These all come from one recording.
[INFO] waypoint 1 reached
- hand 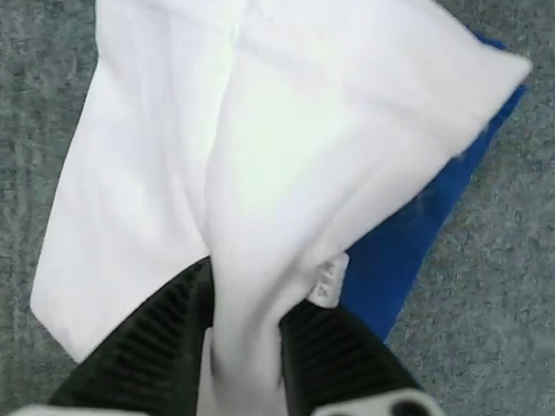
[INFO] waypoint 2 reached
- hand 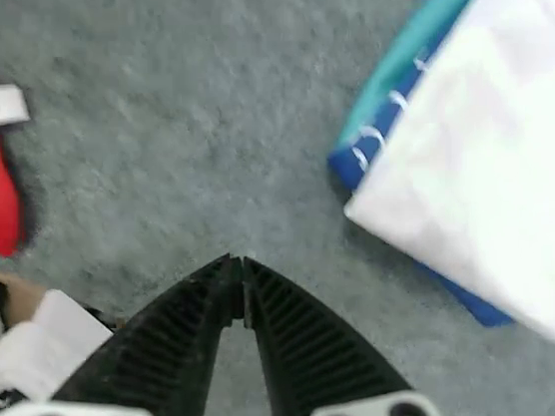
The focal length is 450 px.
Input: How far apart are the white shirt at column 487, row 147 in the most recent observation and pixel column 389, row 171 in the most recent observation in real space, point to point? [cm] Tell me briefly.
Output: Around 5.5 cm, point to point.
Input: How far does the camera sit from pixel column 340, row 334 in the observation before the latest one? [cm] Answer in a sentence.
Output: Pixel column 340, row 334 in the observation before the latest one sits about 10.3 cm away.
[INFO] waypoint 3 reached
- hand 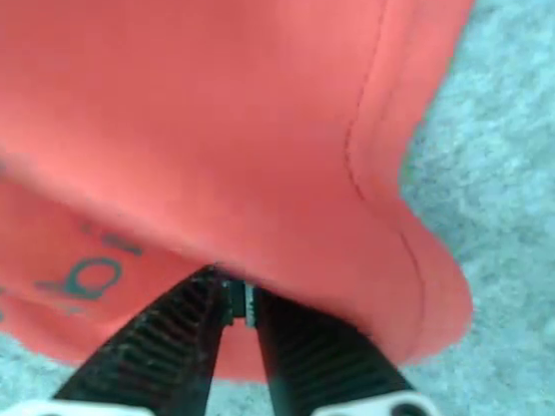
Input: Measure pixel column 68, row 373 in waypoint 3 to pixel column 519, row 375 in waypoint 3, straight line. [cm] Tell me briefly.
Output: Estimated: 15.6 cm.
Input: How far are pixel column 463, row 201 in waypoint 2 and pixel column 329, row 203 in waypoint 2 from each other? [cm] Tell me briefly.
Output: Around 7.4 cm, point to point.
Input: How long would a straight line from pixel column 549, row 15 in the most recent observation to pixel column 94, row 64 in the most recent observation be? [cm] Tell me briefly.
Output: Estimated: 9.3 cm.
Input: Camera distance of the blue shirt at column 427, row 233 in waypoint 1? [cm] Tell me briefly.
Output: 23.5 cm, roughly.
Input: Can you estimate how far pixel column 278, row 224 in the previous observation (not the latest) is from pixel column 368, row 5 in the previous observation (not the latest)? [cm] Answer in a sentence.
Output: I'd say 13.2 cm.
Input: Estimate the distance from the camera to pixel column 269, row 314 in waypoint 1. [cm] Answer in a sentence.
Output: I'd estimate 12.1 cm.
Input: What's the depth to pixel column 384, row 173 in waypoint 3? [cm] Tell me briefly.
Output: Roughly 10.7 cm.
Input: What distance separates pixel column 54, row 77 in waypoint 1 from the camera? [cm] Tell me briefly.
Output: Somewhere near 21.7 cm.
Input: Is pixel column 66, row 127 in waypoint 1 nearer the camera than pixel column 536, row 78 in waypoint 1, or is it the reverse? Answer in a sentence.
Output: Pixel column 66, row 127 in waypoint 1 is in front.
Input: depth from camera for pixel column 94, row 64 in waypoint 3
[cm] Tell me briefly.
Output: Roughly 9.8 cm from the viewpoint.
